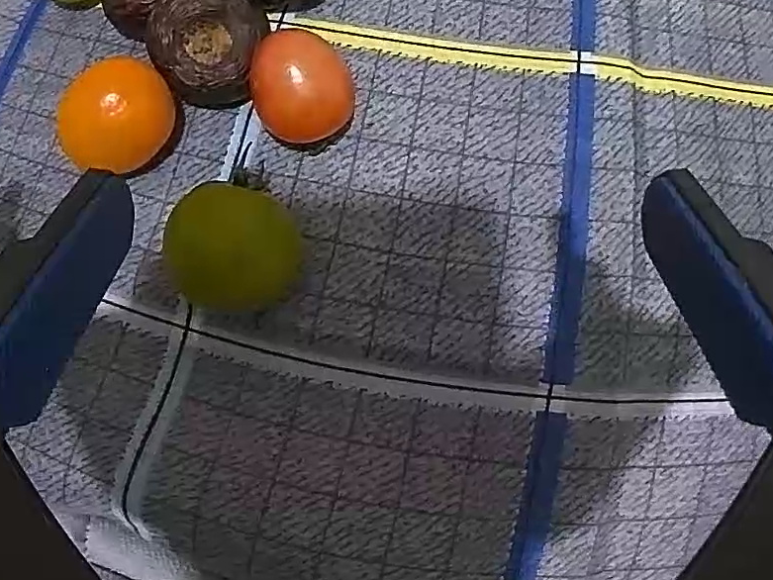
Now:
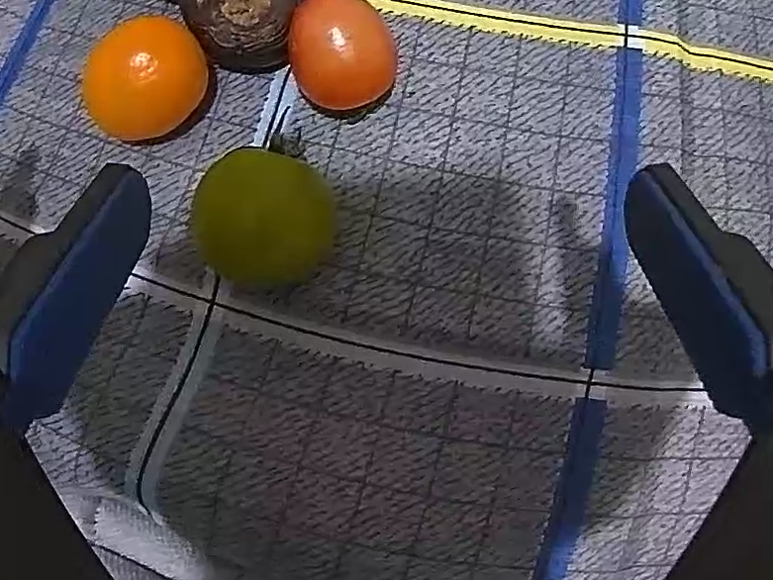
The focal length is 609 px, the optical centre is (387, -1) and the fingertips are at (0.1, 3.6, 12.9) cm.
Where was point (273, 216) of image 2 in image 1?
[244, 242]
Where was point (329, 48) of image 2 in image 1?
[288, 86]
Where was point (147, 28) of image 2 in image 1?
[117, 67]
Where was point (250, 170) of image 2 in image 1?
[218, 202]
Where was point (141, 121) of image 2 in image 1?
[113, 157]
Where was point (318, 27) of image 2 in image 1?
[277, 65]
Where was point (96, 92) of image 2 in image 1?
[70, 129]
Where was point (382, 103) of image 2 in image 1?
[342, 135]
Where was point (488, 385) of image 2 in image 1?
[450, 401]
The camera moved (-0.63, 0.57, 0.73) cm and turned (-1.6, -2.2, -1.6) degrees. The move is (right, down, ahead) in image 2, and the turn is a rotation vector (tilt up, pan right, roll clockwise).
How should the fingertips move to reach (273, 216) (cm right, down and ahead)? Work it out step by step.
Match in image 1: (244, 242)
Lens distortion: too large to triangulate
Estimated depth ≈ 13.4 cm
Right of the camera ≈ -2.7 cm
Down from the camera ≈ 5.1 cm
Offset = (right, down, depth) - fingertips = (-2.7, 5.1, 13.4) - (0.1, 3.6, 12.9) = (-2.8, 1.5, 0.5) cm
Would closing now pinch that exact spot? maybe
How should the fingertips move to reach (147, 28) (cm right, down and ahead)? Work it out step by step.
Match in image 1: (117, 67)
Lens distortion: too large to triangulate
Estimated depth ≈ 16.3 cm
Right of the camera ≈ -6.8 cm
Down from the camera ≈ 0.8 cm
Offset = (right, down, depth) - fingertips = (-6.8, 0.8, 16.3) - (0.1, 3.6, 12.9) = (-6.9, -2.8, 3.4) cm
Would closing now pinch that exact spot? no
